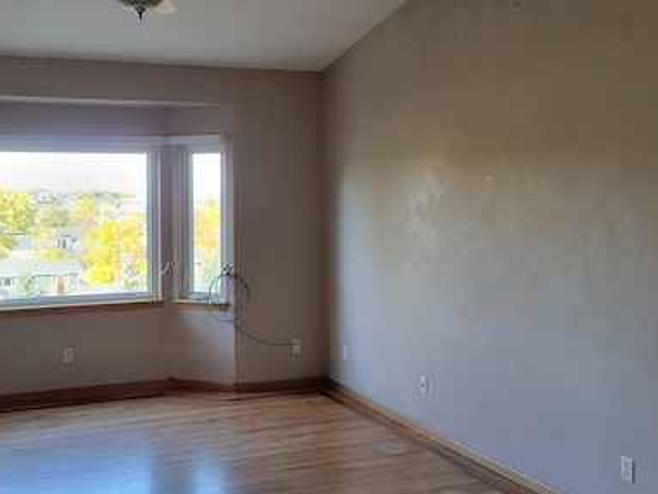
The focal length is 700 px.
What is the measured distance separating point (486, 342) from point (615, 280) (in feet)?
3.20

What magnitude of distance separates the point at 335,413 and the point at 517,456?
5.19 ft

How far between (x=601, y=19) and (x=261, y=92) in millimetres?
2920

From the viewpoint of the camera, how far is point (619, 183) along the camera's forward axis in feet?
10.3

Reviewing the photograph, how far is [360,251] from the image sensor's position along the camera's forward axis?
17.2ft

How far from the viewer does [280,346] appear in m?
5.69

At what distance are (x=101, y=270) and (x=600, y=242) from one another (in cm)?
383

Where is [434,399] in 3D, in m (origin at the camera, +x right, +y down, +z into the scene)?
(0.65, 0.94, 4.48)

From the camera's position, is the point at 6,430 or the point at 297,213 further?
the point at 297,213

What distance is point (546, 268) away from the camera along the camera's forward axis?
3559 mm

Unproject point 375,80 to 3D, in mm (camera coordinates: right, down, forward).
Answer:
(330, -1192, 4915)

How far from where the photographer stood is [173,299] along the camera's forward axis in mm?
5700

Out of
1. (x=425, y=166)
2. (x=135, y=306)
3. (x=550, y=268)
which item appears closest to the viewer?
(x=550, y=268)

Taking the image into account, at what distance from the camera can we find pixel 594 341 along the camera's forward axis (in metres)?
3.31

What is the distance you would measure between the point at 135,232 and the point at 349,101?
2.04 meters

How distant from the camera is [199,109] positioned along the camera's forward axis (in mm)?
5496

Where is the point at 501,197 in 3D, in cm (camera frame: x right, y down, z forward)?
(93, -27, 382)

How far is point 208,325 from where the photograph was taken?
221 inches

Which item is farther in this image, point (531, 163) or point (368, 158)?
point (368, 158)

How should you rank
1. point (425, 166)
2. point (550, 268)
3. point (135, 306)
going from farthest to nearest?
point (135, 306), point (425, 166), point (550, 268)

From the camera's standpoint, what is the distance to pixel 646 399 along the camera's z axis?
10.1 feet

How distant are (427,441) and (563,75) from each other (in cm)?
237

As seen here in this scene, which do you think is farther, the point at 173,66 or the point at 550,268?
the point at 173,66
